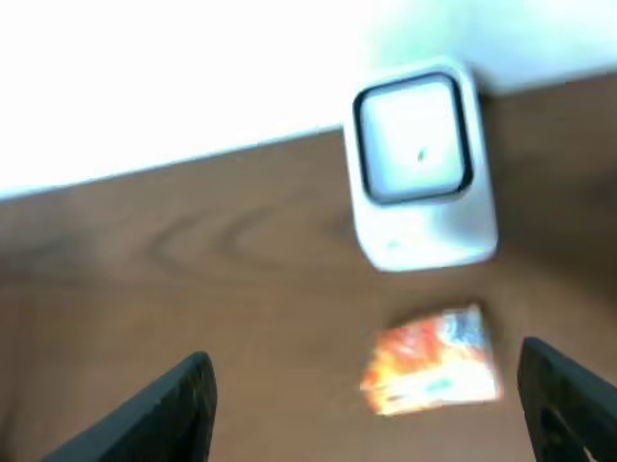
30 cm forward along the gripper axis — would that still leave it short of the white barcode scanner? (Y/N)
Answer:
N
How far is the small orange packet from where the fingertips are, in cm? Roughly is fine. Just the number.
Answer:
20
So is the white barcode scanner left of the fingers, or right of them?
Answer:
right
